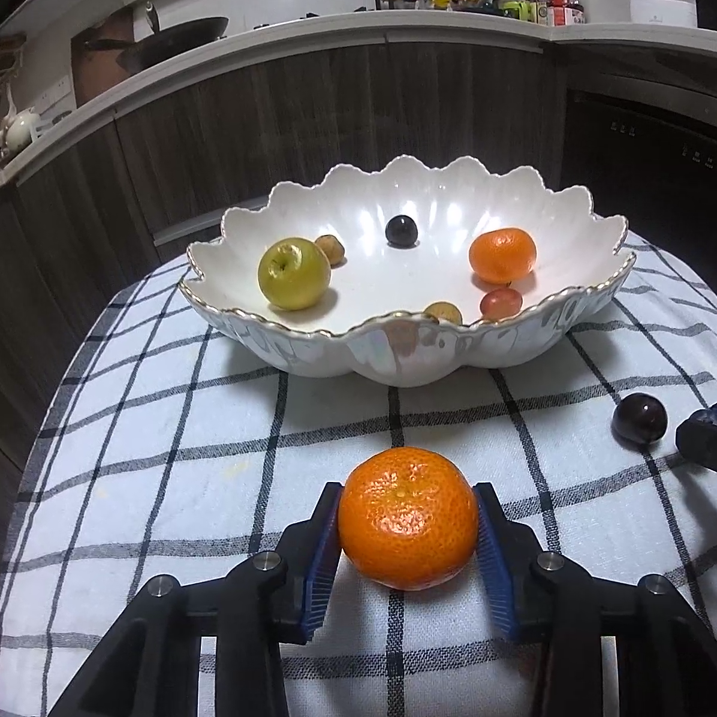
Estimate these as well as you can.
If the robot picked up the green apple, it would carry it to the mandarin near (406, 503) by moving it to the right in the frame.
The vertical direction in the picture that takes the mandarin to the white scalloped bowl near (370, 327) is up.
Toward the green apple, the mandarin must move in the image in this vertical direction: up.
